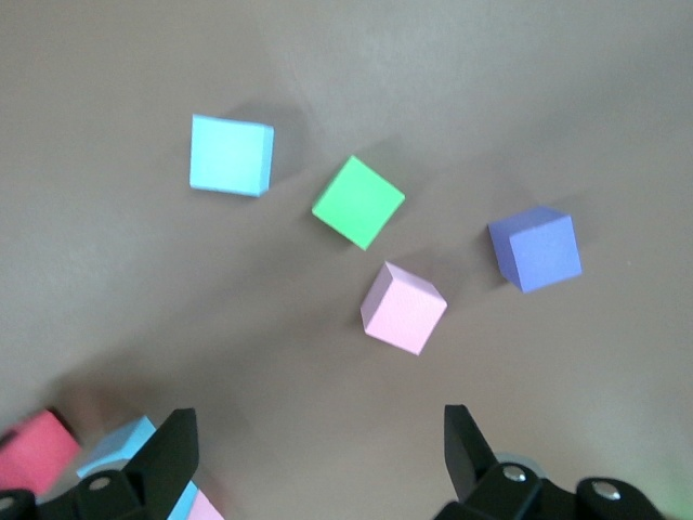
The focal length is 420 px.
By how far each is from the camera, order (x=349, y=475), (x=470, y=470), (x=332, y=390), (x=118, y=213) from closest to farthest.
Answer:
1. (x=470, y=470)
2. (x=118, y=213)
3. (x=332, y=390)
4. (x=349, y=475)

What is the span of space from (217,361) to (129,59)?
1.058ft

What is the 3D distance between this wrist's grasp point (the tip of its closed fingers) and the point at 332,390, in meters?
0.343

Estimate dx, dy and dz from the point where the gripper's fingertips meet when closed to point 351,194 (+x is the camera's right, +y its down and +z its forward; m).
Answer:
(0.013, -0.120, 0.210)

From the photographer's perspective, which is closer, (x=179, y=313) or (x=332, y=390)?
(x=179, y=313)

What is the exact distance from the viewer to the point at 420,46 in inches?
15.50

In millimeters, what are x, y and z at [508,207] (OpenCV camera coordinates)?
(168, -57, 439)

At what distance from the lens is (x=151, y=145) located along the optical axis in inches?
16.27

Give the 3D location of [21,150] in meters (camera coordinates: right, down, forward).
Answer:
(-0.324, -0.110, 0.410)

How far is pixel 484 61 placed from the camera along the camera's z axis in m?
0.399

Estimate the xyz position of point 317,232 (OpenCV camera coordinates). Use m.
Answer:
(-0.033, -0.031, 0.442)

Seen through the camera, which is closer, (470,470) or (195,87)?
(470,470)

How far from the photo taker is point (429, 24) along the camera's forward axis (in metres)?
0.389

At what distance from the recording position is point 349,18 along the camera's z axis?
0.386 metres

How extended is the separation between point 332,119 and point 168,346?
0.308 m

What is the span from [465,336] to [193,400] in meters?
0.327

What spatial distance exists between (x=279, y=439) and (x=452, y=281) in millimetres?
283

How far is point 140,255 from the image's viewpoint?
0.443m

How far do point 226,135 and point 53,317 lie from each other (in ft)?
0.974

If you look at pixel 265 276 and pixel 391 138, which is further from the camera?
pixel 265 276

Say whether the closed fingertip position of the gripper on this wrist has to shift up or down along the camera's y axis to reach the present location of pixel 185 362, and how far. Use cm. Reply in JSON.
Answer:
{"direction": "down", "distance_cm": 5.6}

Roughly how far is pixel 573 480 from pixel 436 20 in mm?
573

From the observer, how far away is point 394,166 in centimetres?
42.5

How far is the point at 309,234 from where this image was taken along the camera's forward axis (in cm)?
44.2

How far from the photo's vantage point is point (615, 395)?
50.7 cm

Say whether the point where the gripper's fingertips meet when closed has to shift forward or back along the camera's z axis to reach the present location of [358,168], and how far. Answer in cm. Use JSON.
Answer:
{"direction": "forward", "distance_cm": 20.5}

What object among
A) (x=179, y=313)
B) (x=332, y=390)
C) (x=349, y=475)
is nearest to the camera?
(x=179, y=313)
